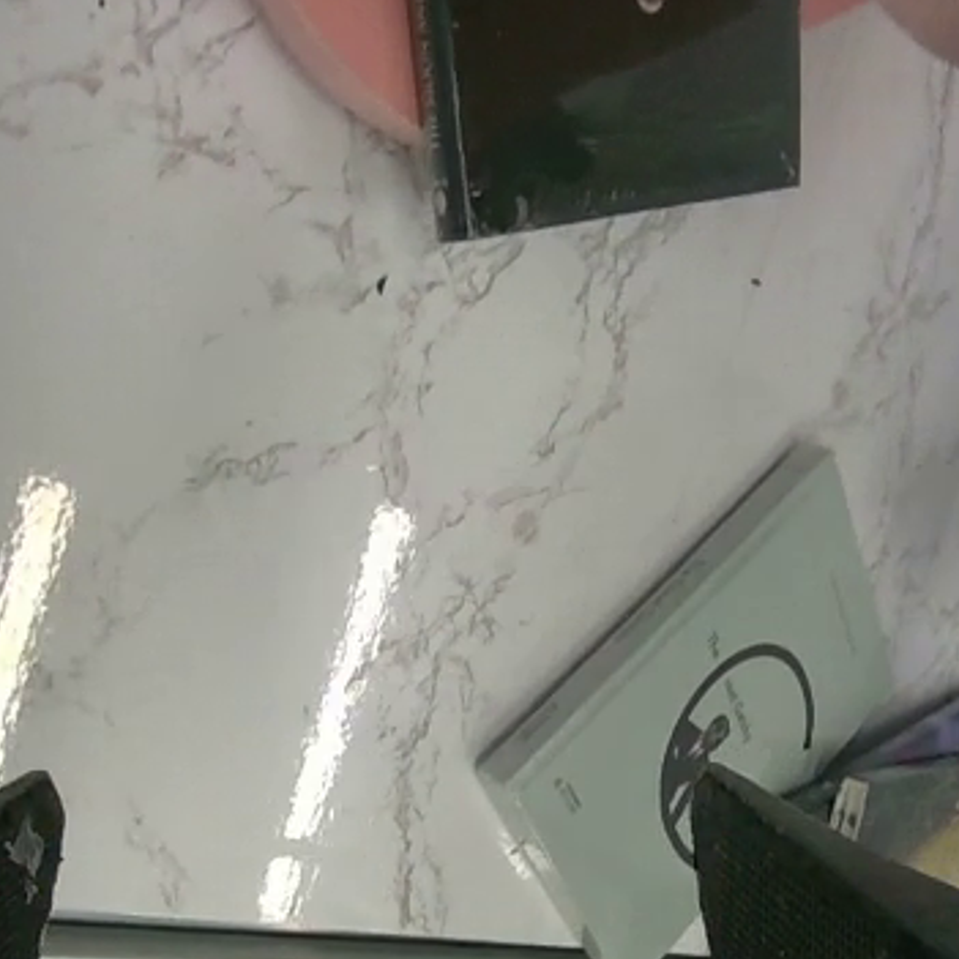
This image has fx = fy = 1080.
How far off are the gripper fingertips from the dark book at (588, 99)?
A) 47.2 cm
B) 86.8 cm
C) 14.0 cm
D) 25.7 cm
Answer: D
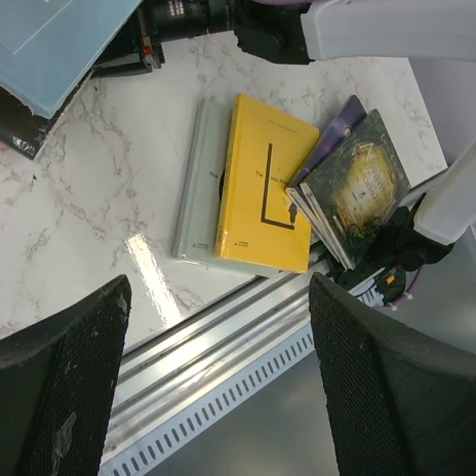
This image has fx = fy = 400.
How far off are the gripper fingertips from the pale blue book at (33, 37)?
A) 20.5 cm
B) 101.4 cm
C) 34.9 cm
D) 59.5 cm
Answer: A
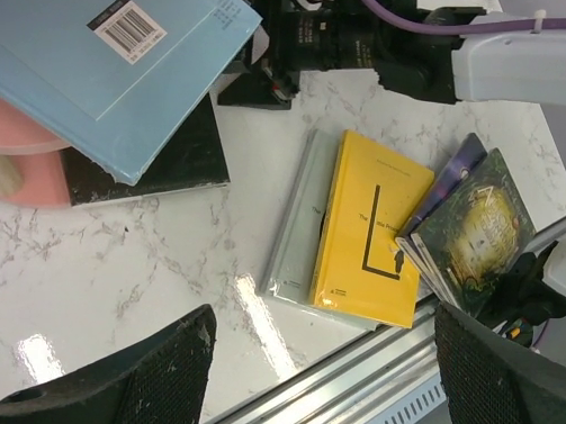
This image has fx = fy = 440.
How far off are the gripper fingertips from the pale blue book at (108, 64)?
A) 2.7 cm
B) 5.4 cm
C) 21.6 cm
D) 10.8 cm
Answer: C
